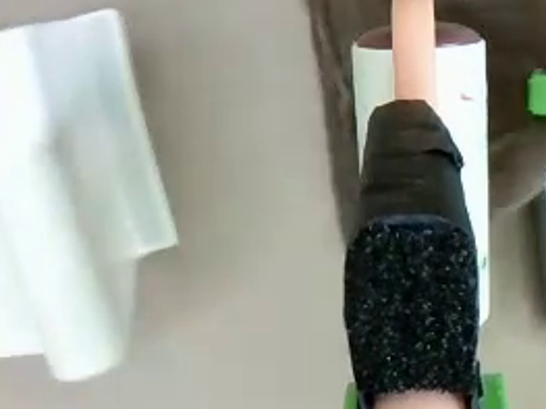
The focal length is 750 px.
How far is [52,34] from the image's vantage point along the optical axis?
0.761 feet

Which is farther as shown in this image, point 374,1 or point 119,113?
point 374,1

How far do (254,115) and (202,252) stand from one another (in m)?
0.074

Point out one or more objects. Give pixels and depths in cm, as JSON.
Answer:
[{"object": "cloth", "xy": [524, 36], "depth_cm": 35.8}, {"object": "roller", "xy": [420, 98], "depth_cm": 14.7}]

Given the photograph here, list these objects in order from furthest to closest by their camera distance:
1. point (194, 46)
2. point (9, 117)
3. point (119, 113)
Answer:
1. point (194, 46)
2. point (119, 113)
3. point (9, 117)

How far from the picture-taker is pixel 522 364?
1.836ft

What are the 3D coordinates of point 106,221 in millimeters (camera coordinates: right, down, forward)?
(-60, 5, 264)

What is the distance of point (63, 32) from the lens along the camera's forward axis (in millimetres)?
244

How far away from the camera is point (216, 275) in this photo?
1.226ft

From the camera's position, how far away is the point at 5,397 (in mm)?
306

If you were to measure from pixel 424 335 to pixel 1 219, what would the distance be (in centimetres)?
15.9

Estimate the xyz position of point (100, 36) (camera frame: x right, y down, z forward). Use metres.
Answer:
(-0.068, -0.064, 0.282)

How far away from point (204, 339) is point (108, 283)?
135 mm

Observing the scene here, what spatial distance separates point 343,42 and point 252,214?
10.7cm

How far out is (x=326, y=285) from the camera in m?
0.421

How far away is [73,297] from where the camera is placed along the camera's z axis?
225 millimetres

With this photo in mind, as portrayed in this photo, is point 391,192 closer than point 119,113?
Yes

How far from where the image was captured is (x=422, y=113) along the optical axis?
0.448 ft
